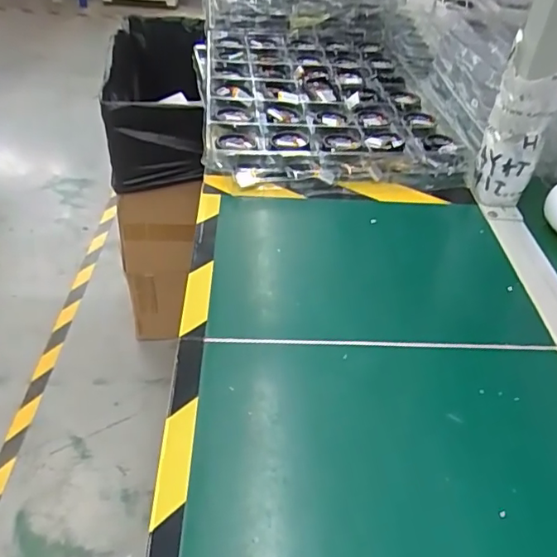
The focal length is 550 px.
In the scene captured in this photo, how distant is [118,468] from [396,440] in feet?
3.089

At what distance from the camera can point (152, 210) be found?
118.5 cm

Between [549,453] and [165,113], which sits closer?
[549,453]

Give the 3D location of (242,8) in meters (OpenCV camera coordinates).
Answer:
(-0.058, -0.430, 0.885)

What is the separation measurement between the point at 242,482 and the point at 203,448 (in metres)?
0.035

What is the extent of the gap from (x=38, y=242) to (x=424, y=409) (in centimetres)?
151.8

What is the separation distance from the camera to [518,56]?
51.7 centimetres

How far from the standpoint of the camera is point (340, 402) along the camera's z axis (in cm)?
38.6

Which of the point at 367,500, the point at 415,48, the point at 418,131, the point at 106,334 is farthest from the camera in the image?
the point at 106,334

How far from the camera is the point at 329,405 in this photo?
1.260ft

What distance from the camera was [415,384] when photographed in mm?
398

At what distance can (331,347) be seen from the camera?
424 mm

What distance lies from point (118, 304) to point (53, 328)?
0.216m

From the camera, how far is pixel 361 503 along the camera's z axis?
332mm

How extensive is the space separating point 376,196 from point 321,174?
0.213 feet

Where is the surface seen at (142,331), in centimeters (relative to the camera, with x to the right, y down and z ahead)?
(-35.3, 13.8, 144.1)

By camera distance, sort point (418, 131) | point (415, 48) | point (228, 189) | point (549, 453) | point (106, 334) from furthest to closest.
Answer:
point (106, 334) > point (415, 48) > point (418, 131) > point (228, 189) > point (549, 453)

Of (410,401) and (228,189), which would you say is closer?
(410,401)

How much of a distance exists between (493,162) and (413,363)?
0.270 m

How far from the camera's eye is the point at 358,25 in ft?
3.085

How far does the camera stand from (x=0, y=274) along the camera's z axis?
5.063ft

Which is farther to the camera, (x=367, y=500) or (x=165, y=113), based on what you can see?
(x=165, y=113)

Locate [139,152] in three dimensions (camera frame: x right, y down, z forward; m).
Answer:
(-0.276, -0.250, 1.104)
